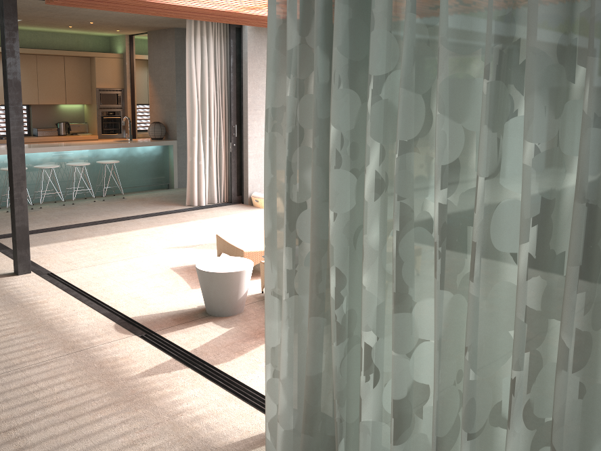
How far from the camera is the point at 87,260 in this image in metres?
6.52

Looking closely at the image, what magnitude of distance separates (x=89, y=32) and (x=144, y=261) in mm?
7064

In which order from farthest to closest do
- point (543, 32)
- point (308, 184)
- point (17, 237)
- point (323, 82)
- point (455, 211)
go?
1. point (17, 237)
2. point (308, 184)
3. point (323, 82)
4. point (455, 211)
5. point (543, 32)

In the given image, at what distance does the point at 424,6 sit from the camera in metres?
1.94

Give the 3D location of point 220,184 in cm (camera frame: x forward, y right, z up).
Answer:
(977, -131, 67)

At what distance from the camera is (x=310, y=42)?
8.03 feet

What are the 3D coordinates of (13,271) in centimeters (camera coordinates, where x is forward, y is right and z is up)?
(600, -281, -44)

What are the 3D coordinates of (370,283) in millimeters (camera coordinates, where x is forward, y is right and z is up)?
(2262, 263, -215)

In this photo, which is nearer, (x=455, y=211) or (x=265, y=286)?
(x=455, y=211)

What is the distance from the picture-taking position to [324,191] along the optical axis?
93.4 inches

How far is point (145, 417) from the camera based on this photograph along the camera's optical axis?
3.40m

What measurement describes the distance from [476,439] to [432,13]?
4.66ft

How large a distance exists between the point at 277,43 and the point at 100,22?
340 inches

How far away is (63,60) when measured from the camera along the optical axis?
11616mm

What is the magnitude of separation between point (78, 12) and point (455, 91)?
328 inches

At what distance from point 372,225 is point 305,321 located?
2.18ft

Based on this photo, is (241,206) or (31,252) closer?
(31,252)

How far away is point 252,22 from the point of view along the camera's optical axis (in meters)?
8.17

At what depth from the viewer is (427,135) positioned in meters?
2.07

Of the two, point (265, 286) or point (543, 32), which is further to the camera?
point (265, 286)

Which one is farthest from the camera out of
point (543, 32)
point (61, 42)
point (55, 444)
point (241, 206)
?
point (61, 42)

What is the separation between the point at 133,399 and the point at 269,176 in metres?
1.78

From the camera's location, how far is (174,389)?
3708 mm
